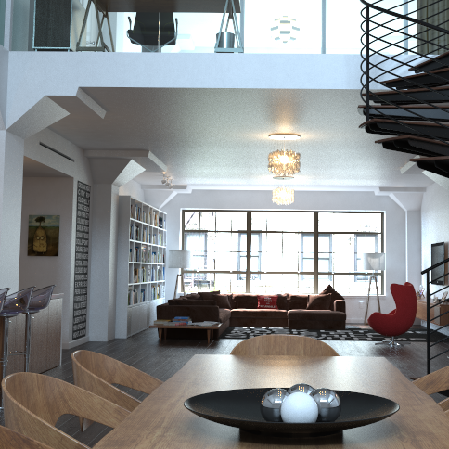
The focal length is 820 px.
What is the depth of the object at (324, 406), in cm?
225.2
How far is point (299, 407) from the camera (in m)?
2.13
